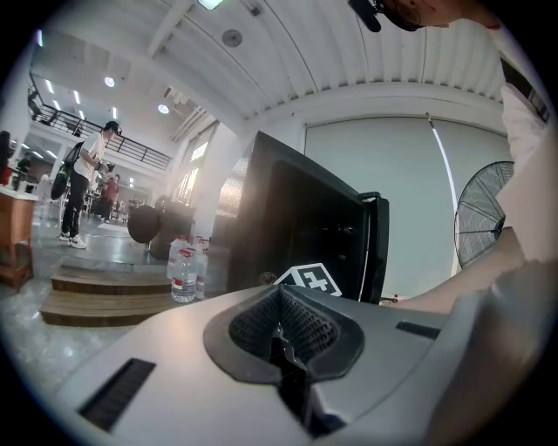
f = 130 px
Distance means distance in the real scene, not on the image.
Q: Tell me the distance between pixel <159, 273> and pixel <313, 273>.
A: 1.98 m
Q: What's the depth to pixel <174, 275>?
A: 1.17 m
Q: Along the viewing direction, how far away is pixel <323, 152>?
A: 1.64 m
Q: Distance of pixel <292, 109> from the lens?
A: 1.70 m
